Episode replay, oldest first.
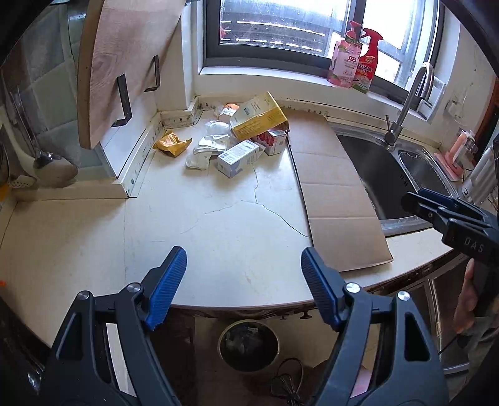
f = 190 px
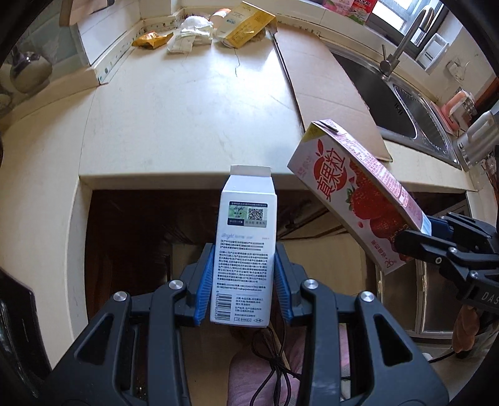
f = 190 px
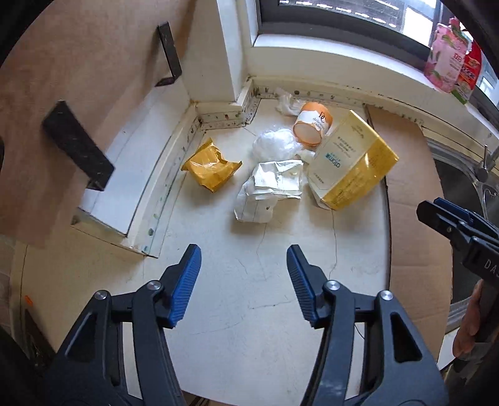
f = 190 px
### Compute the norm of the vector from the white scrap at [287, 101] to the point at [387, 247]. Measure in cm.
31.9

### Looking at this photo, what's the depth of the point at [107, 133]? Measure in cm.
13.4

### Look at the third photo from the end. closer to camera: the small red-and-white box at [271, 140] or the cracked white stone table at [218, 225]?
cracked white stone table

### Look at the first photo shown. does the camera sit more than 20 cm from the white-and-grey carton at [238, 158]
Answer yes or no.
Yes

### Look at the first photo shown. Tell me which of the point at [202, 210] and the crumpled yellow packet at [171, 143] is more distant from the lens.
crumpled yellow packet at [171, 143]

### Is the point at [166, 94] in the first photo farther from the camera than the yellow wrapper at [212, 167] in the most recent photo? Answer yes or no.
Yes

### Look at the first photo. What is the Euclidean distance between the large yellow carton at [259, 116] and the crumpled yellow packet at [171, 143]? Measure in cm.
21.0

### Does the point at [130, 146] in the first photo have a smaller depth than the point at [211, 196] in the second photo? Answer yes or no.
No

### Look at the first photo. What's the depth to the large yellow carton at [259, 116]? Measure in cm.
39.5

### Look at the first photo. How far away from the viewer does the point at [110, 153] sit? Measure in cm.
27.3

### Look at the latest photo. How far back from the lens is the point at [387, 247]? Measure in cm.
21.1

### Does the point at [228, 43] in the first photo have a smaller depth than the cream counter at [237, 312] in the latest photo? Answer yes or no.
No

